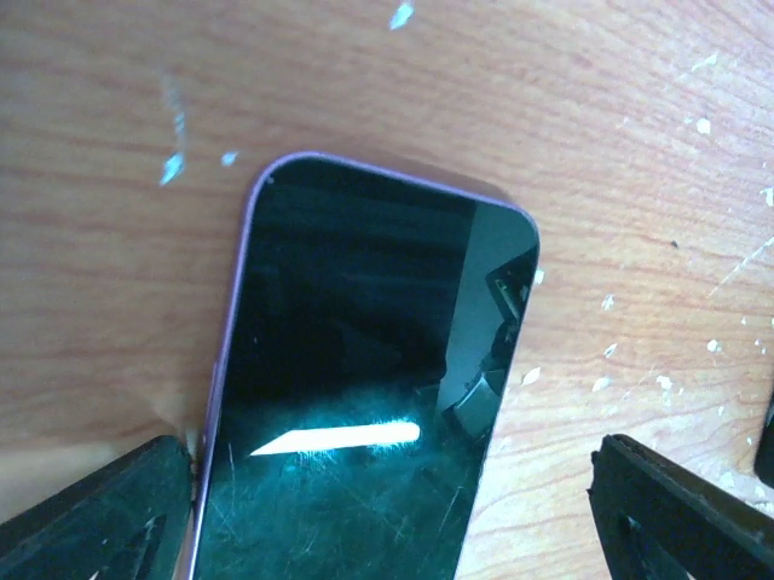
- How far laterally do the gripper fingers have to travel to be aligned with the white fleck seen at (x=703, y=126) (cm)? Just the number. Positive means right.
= 9.3
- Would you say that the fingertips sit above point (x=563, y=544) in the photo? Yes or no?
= yes
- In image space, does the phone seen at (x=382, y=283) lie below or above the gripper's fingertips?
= above
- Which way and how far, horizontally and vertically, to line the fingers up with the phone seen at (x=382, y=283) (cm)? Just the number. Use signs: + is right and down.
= [-0.2, -3.0]
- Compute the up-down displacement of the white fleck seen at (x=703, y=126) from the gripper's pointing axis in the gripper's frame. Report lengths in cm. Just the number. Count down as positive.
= -5.8
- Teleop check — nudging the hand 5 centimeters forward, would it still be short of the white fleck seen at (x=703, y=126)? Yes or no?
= yes
